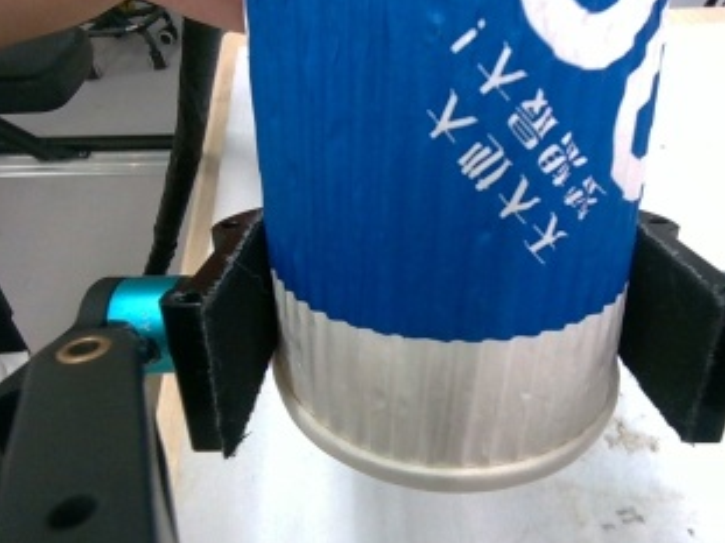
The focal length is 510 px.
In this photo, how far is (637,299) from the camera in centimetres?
9.5

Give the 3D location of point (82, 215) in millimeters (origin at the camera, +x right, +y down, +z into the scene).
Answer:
(-693, -140, 1307)

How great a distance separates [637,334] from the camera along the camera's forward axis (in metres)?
0.10

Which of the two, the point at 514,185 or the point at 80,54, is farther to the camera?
the point at 80,54

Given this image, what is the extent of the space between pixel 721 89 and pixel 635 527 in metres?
0.37

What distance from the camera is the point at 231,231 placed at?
0.323ft

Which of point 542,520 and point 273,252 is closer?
point 273,252

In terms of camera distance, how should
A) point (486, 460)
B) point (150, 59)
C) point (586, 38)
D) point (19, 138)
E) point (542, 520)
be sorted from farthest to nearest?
point (150, 59) > point (19, 138) > point (542, 520) > point (486, 460) > point (586, 38)

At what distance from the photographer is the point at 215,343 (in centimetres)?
8.0

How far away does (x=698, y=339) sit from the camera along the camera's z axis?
78 mm

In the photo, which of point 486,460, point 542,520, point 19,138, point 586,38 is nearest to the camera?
point 586,38

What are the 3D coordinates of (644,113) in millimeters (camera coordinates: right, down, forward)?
(41, -23, 71)

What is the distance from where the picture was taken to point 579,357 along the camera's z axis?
0.08 meters

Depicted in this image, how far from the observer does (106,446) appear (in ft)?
0.19

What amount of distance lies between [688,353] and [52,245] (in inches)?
55.05

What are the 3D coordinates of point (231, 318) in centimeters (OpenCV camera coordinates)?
(-2.1, 0.8, 8.5)

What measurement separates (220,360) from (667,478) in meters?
0.18

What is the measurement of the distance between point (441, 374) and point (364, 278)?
1.9 cm

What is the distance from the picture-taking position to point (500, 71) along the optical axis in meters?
0.06

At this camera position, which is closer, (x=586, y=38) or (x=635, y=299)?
(x=586, y=38)

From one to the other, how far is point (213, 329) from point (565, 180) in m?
0.06

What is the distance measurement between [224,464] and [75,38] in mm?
281

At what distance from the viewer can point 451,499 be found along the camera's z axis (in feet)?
0.60
